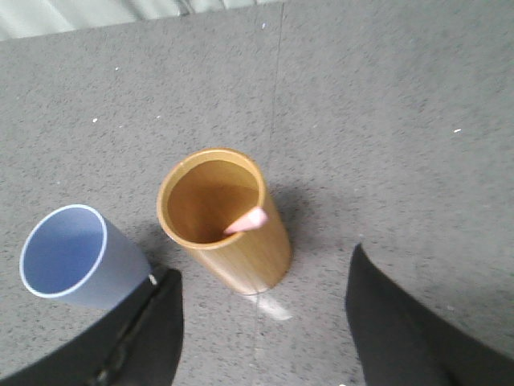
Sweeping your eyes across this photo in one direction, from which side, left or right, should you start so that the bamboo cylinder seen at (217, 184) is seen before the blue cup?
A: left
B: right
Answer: B
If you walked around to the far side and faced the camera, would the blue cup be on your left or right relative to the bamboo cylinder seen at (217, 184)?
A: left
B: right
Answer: B
